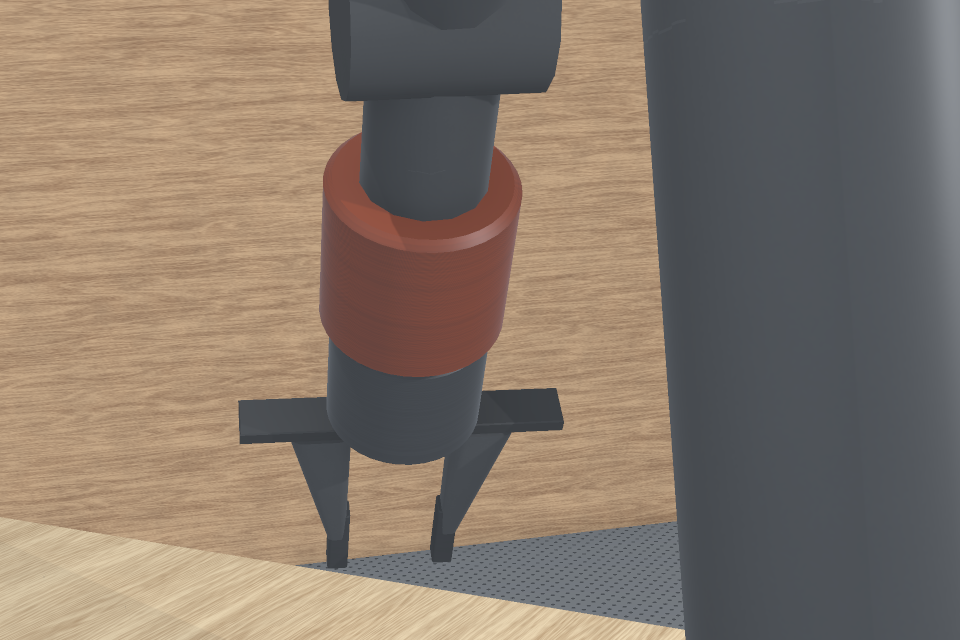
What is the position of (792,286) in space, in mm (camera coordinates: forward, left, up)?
(176, -36, 4)

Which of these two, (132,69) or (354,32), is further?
(132,69)

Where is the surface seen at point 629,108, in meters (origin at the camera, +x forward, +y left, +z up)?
(3.621, -0.353, 0.499)

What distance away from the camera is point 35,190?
3.335 m

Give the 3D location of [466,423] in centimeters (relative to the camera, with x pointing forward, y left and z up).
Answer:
(58.4, 0.5, -3.9)

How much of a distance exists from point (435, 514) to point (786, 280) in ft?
1.620

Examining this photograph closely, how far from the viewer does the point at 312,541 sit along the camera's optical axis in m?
3.623

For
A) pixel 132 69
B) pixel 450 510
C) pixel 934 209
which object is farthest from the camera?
pixel 132 69

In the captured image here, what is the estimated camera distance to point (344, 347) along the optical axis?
54.4 cm

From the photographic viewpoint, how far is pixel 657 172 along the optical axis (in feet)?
0.630

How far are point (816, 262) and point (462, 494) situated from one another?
473 millimetres

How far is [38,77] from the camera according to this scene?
3.296 m

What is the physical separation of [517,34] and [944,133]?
11.19 inches

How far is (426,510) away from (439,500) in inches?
120.02

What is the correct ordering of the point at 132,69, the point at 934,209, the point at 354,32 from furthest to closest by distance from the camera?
the point at 132,69, the point at 354,32, the point at 934,209

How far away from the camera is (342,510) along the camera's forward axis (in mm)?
637

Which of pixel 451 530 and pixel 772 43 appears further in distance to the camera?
pixel 451 530

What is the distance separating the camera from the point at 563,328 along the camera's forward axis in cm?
367.8

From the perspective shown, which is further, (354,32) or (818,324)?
(354,32)

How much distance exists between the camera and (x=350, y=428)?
57.9cm

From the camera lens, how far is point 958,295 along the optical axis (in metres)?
0.176

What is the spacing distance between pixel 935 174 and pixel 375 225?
33.7cm

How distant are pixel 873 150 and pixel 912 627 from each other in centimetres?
5.4
